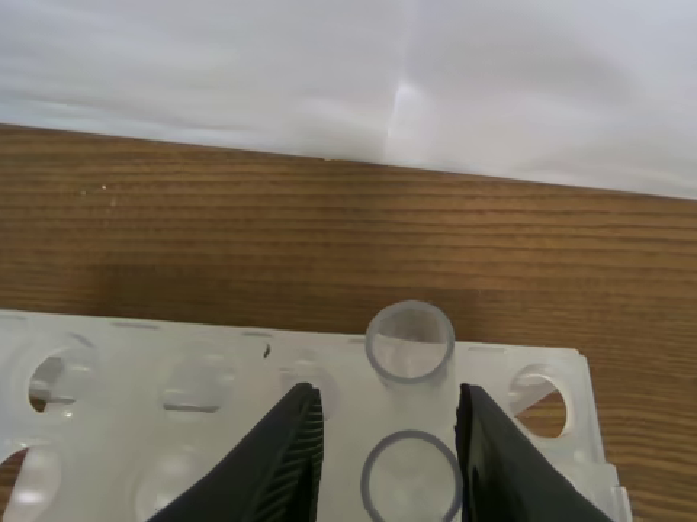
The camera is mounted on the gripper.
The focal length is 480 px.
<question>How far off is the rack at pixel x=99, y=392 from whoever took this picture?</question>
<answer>Approx. 11.7 centimetres</answer>
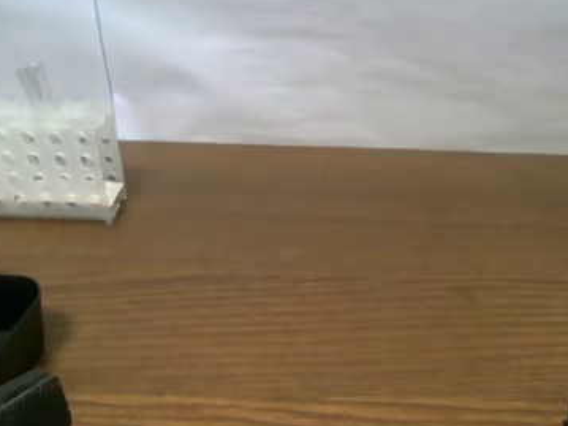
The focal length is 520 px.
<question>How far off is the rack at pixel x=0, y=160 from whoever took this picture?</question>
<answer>Approx. 45.1 centimetres</answer>
